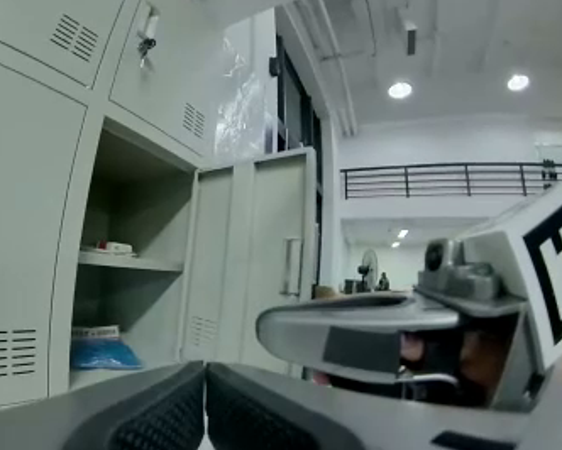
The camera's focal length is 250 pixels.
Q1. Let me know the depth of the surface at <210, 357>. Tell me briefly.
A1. Somewhere near 0.44 m.

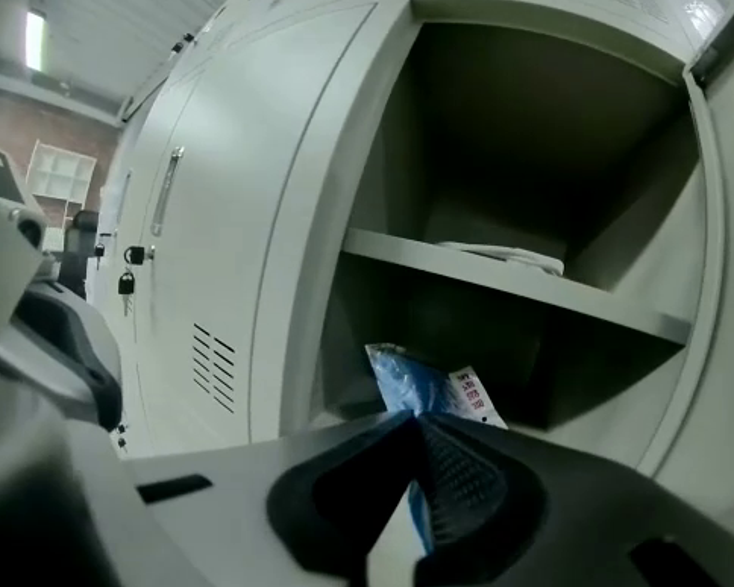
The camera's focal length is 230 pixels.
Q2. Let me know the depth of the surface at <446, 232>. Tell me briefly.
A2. Somewhere near 0.49 m.

